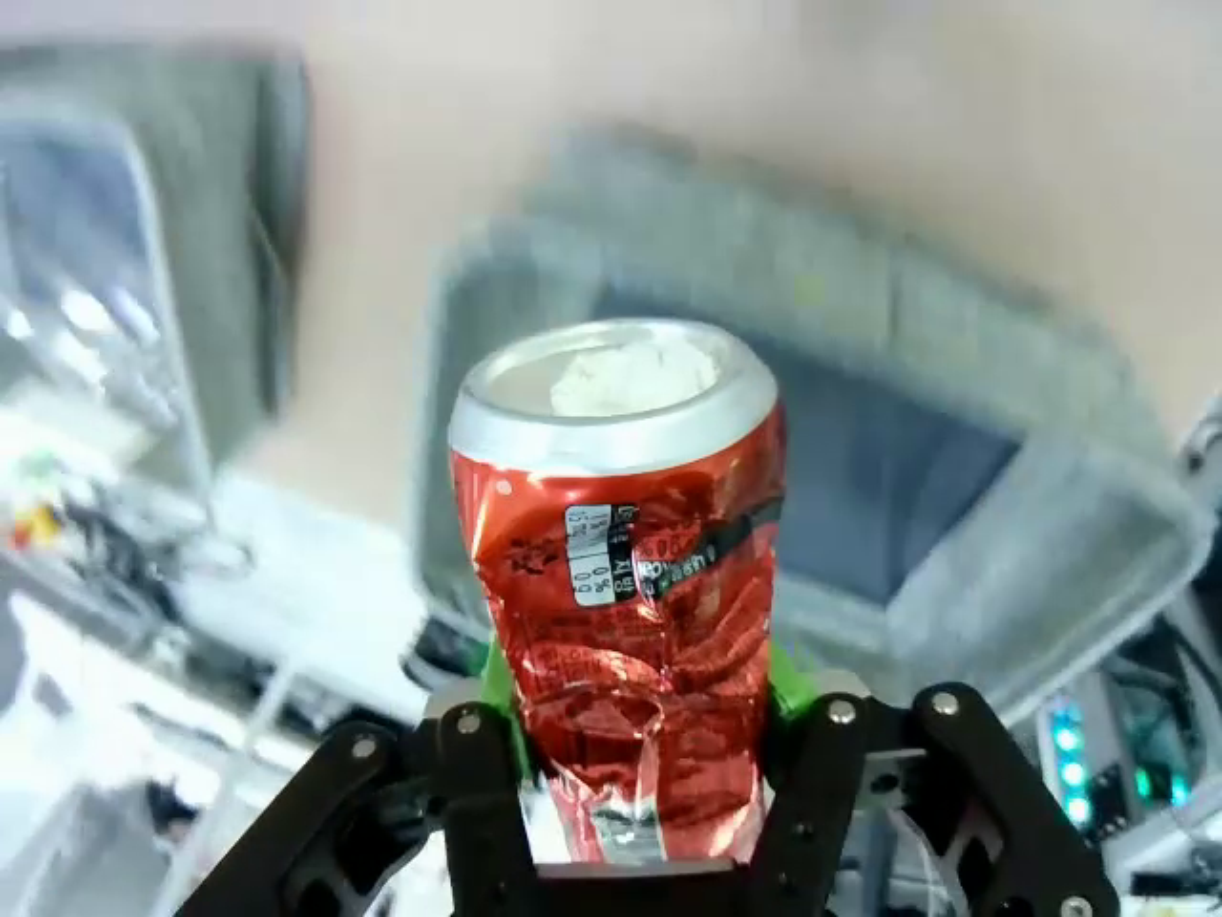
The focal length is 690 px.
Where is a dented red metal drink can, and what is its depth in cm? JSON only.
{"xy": [621, 533], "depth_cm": 9.6}
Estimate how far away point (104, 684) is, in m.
0.867
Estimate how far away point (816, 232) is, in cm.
21.7
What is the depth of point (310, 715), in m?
0.899
